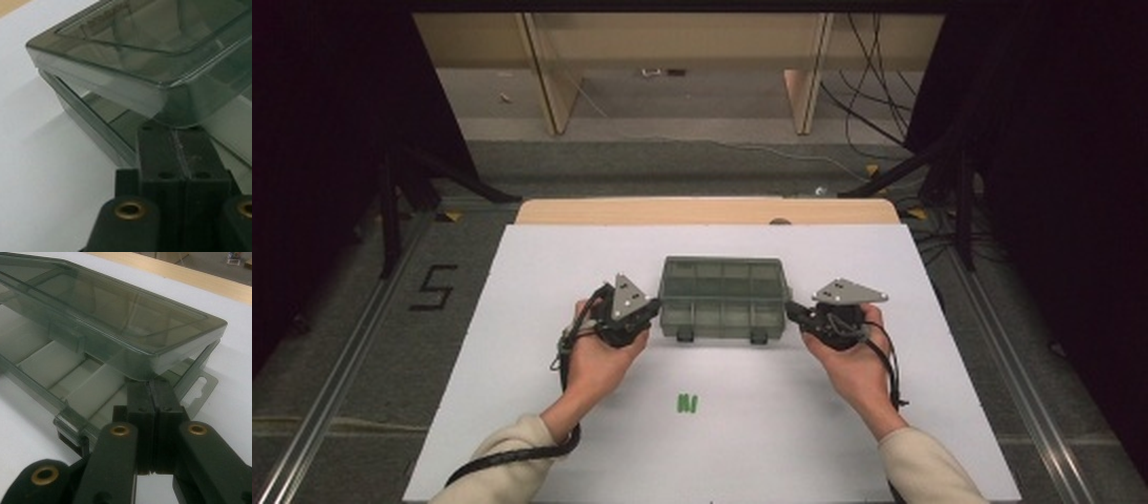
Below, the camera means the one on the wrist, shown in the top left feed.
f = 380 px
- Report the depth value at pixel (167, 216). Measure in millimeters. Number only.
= 79
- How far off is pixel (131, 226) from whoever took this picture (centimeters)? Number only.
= 6.8
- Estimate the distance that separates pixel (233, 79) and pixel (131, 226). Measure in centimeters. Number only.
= 5.5
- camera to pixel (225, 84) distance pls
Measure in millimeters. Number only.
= 100
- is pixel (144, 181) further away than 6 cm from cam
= Yes
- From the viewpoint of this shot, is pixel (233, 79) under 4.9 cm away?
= No
